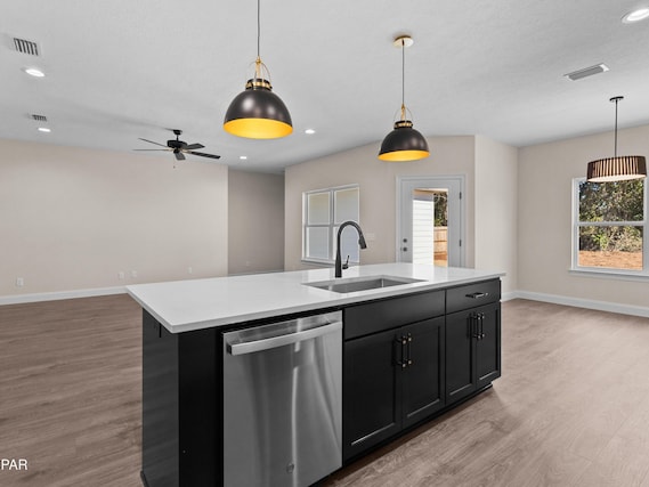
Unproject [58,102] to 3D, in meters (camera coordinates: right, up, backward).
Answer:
(-3.17, 1.69, -4.00)

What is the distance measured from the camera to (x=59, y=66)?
3.14 metres

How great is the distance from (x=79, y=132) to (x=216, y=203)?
3031 millimetres

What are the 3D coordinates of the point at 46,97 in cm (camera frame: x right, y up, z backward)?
(-321, 168, -385)

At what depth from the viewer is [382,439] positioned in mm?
1887

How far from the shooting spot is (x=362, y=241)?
2268 mm

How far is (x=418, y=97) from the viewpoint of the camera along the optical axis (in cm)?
403

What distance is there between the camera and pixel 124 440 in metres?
1.97

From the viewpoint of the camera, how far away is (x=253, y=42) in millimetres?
2816

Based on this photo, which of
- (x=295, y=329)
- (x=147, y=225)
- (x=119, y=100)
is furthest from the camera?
(x=147, y=225)

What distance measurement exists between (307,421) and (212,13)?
8.78 feet

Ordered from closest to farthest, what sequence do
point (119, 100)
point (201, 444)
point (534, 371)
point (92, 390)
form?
point (201, 444), point (92, 390), point (534, 371), point (119, 100)

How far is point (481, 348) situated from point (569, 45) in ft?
8.44

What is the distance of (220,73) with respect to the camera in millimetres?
3350

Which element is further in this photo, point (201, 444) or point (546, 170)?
point (546, 170)

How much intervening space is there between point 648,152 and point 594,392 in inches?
166

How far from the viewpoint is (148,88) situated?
12.0ft

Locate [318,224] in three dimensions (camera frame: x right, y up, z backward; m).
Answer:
(-0.14, 0.43, -7.70)

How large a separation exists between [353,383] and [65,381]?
248 cm

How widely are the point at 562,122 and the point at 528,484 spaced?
4.96 m

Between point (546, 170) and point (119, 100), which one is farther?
point (546, 170)

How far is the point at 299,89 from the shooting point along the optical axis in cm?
376

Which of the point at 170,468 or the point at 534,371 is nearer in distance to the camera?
the point at 170,468
